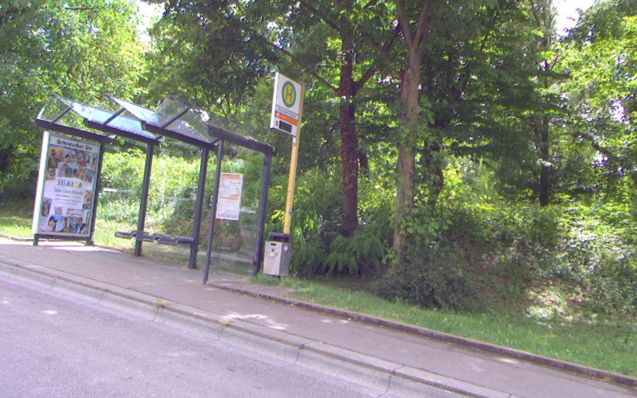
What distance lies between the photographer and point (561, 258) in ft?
40.1

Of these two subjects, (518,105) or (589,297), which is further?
(518,105)

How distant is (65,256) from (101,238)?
5213 mm

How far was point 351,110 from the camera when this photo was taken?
13532mm

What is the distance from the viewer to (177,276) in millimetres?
9542

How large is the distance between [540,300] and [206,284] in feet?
21.0

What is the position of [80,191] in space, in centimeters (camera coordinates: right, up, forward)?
(-508, 15, 1189)

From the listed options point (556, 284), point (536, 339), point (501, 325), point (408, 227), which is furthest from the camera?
point (556, 284)

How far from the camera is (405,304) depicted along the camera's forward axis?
9312 mm

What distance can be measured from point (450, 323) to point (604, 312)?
14.3 feet

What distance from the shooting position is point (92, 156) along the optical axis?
12.1 m

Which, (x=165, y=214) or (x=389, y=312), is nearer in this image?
(x=389, y=312)

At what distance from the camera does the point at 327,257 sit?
1226cm

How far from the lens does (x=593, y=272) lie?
11.7 meters

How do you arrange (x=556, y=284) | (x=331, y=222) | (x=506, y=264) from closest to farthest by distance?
(x=556, y=284), (x=506, y=264), (x=331, y=222)

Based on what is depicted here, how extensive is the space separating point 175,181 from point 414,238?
1166 centimetres

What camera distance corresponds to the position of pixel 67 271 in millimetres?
8244

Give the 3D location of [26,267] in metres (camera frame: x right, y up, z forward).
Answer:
(-4.28, -0.96, 8.17)

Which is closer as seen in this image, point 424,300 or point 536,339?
point 536,339

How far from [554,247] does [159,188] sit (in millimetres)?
12508

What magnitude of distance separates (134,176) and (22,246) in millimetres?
9212

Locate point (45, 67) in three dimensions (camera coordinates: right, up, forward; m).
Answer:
(-7.58, 3.51, 15.51)

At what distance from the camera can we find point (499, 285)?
11.5 metres
